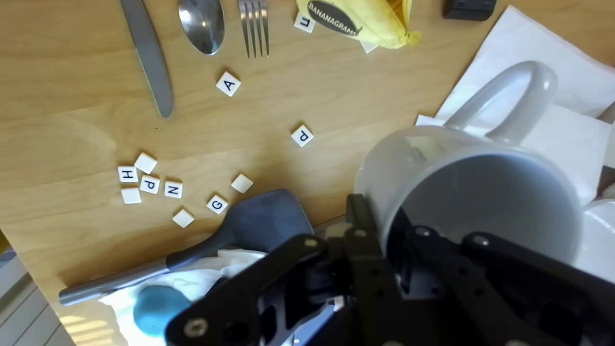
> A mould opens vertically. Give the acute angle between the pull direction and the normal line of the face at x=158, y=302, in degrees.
45°
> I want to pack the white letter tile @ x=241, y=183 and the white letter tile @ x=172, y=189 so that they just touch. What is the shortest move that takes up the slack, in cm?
5.7 cm
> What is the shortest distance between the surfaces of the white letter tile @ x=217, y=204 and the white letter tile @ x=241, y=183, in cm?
2.0 cm
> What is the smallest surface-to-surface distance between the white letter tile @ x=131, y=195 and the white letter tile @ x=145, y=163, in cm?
2.4 cm
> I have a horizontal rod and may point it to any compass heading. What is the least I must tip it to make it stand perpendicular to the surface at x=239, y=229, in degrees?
75°
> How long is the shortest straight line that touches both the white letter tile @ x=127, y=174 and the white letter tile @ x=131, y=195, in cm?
0.8 cm
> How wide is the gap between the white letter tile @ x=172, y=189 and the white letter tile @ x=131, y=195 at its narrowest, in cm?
2.9 cm
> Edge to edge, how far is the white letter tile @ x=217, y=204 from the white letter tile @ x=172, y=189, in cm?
3.2 cm
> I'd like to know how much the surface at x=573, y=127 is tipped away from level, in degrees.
7°
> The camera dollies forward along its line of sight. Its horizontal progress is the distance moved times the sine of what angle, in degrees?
24°
